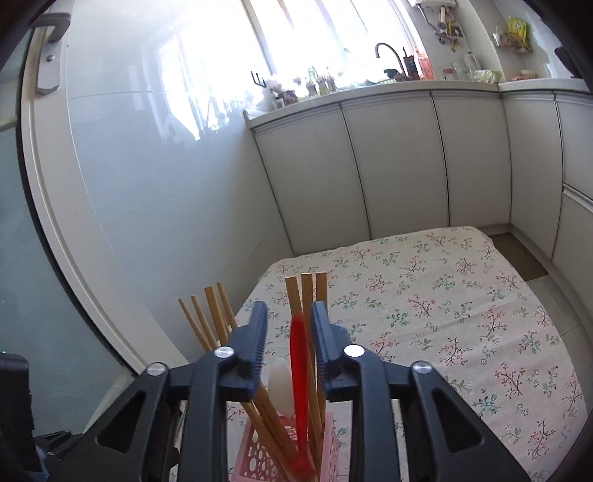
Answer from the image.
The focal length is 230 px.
The photo places the point at (x=197, y=384) at a depth of 0.060 meters.
The nearer to the camera, of the red utensil near (x=298, y=371) and the point at (x=316, y=246), is the red utensil near (x=298, y=371).
In the comparison between the point at (x=432, y=305) and the point at (x=422, y=247), the closer to the camera is the point at (x=432, y=305).
In camera coordinates, the point at (x=300, y=203) has a depth of 1.030 meters.
Measured from the camera, the point at (x=122, y=383) is 0.196 meters away.
From the lens, the point at (x=413, y=315) is about 0.330 meters away.
